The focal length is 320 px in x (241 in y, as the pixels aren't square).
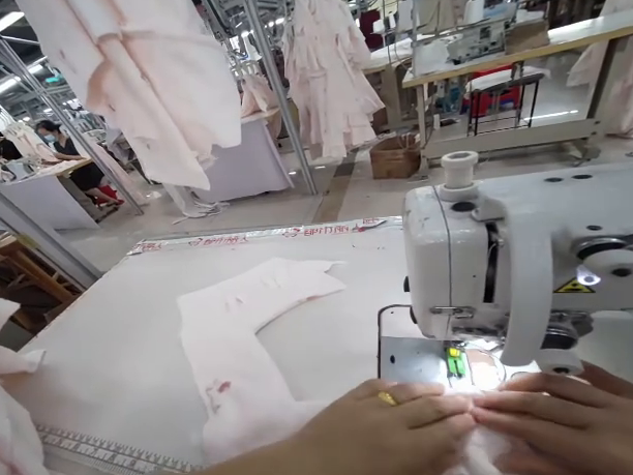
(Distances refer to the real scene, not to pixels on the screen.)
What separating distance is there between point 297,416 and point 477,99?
3.38 meters

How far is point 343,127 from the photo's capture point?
220.8 cm

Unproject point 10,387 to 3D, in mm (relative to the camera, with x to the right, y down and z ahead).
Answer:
(-428, 279, 365)

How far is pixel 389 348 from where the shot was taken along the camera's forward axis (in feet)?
1.12

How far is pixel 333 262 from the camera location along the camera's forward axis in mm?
482

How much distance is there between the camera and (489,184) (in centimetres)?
20.3

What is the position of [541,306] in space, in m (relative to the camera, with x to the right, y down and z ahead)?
(0.083, 0.035, 0.142)

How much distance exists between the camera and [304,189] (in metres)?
2.63

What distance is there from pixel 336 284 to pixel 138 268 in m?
0.41

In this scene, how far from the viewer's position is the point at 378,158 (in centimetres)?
233.5

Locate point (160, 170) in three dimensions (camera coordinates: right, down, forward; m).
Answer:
(-0.306, -0.174, 0.590)

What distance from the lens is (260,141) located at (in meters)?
2.26

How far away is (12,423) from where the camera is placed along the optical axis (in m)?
0.23

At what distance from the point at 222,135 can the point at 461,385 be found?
0.53 metres

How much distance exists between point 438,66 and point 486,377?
80.54 inches

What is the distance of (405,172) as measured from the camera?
2502mm

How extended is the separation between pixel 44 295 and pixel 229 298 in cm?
177.5
